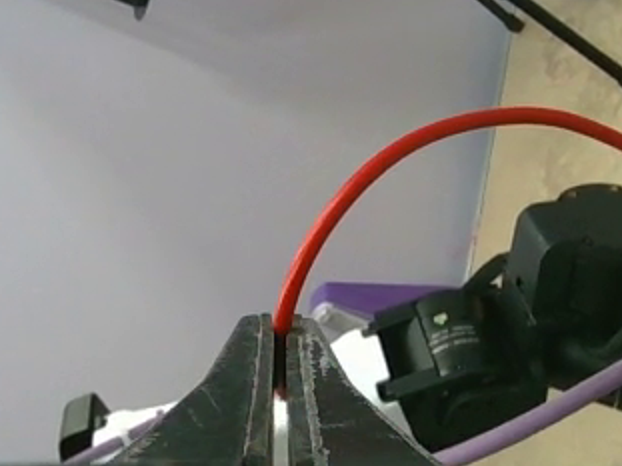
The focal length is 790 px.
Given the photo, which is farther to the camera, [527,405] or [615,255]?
[527,405]

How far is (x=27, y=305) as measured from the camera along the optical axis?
78.5cm

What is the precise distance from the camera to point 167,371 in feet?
2.727

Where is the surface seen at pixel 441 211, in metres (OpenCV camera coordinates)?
(0.159, -0.027, 0.972)

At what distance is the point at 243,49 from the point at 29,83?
0.239 metres

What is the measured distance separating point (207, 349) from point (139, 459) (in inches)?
30.85

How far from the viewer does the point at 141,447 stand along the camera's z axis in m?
0.084

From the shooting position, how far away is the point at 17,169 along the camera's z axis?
795 millimetres

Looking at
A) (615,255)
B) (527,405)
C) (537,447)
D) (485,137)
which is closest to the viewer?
(615,255)

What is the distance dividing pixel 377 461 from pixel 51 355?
0.767 meters

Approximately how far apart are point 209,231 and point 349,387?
2.514ft

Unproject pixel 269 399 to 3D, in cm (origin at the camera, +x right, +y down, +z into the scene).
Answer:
(-0.6, 2.2, 10.3)

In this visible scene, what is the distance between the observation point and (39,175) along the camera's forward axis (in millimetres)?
803

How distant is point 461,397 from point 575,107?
50.0 cm

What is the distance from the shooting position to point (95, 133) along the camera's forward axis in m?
0.827

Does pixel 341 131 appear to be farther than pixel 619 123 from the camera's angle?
Yes

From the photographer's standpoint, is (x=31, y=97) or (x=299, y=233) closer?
(x=31, y=97)

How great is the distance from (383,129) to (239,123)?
0.180 metres

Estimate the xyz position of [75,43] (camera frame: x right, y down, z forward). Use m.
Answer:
(-0.251, -0.201, 0.829)

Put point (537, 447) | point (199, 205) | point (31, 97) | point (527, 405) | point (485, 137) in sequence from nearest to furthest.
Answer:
point (527, 405) → point (537, 447) → point (31, 97) → point (199, 205) → point (485, 137)

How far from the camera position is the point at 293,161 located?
2.976 feet

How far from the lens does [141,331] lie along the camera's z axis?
825 mm

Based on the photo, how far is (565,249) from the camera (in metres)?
0.373
